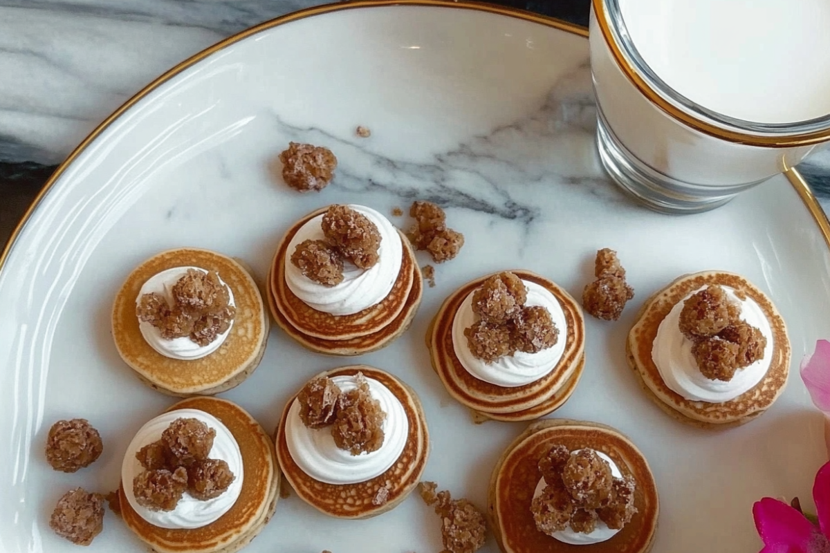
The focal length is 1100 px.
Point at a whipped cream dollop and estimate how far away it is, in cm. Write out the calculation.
Position in the image: (342, 460)
Opposite edges: (291, 457), (408, 422)
Size in the image = √((408 − 291)² + (457 − 422)²) = 122 px
Real size ≈ 3.7 cm
Distance = focal length × real size / size in the image = 1100 × 3.7 / 122 = 33.4 cm
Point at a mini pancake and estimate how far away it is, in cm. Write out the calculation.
Position in the image: (705, 408)
Opposite edges: (640, 311), (773, 402)
Size in the image = √((773 − 640)² + (402 − 311)²) = 161 px
Real size ≈ 5.0 cm
Distance = focal length × real size / size in the image = 1100 × 5.0 / 161 = 34.2 cm
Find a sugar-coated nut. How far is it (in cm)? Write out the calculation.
Position in the image: (358, 420)
Opposite edges: (357, 454), (360, 373)
Size in the image = √((360 − 357)² + (454 − 373)²) = 81 px
Real size ≈ 2.4 cm
Distance = focal length × real size / size in the image = 1100 × 2.4 / 81 = 32.6 cm
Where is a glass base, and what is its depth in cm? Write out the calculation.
Position in the image: (655, 180)
Opposite edges: (597, 145), (718, 207)
Size in the image = √((718 − 597)² + (207 − 145)²) = 136 px
Real size ≈ 4.3 cm
Distance = focal length × real size / size in the image = 1100 × 4.3 / 136 = 34.8 cm
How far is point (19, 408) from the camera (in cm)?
34.7
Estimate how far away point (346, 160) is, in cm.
36.6
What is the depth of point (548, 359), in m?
0.334
